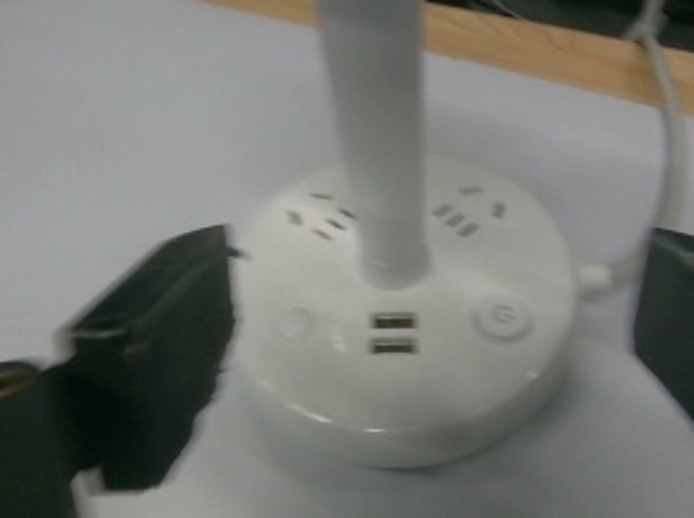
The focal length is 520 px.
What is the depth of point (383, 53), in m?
0.110
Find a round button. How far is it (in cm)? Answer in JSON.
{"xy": [503, 320], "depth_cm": 15.4}
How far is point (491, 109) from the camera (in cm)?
27.4
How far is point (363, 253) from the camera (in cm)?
16.1
